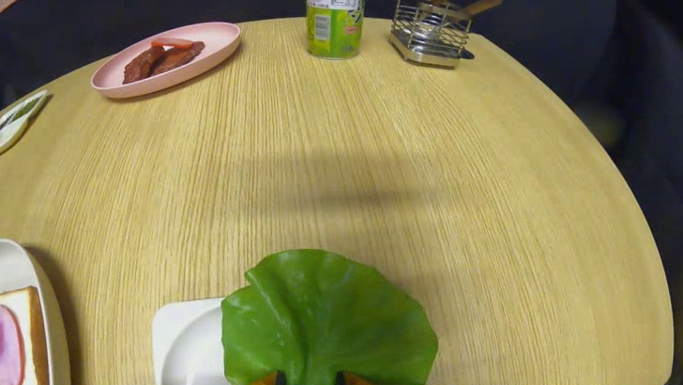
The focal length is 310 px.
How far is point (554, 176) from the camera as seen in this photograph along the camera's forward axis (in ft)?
0.79

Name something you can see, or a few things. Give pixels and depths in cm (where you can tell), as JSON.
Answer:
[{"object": "green leaf", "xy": [327, 326], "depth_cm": 13.2}, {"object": "white plate", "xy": [4, 265]}, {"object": "table", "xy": [360, 176], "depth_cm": 21.8}, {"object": "white tray", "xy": [177, 355], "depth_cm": 12.6}, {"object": "pink plate", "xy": [216, 44], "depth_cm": 35.5}]

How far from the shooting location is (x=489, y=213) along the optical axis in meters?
0.21

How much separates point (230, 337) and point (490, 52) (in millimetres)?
548

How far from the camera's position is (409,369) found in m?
0.12

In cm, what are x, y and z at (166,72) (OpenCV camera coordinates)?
(-17.2, -15.4, 26.2)

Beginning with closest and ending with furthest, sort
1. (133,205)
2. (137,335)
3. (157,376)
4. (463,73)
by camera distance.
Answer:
(157,376), (137,335), (133,205), (463,73)

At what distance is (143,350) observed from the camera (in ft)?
0.44

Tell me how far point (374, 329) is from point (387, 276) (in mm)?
46

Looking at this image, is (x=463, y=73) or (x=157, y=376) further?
(x=463, y=73)

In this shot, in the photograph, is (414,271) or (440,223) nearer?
(414,271)

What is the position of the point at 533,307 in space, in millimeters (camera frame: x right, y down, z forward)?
(133, 80, 166)

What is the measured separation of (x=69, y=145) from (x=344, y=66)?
0.32m

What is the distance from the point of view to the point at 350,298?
14.2cm

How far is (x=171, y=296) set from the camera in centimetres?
15.8

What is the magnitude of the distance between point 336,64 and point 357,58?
0.03 m

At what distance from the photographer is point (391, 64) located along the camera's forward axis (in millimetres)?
329

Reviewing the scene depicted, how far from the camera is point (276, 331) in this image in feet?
0.42
